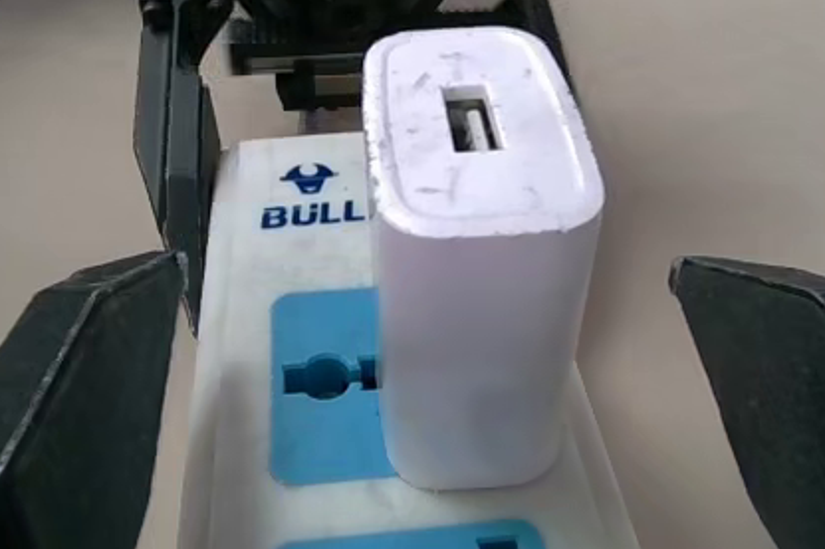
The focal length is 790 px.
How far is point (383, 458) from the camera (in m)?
0.10
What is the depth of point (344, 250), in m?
0.13
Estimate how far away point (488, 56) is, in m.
0.10
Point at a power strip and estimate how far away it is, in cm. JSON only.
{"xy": [342, 480], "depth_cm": 10.1}
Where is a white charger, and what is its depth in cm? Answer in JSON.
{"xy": [482, 250], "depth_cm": 7.7}
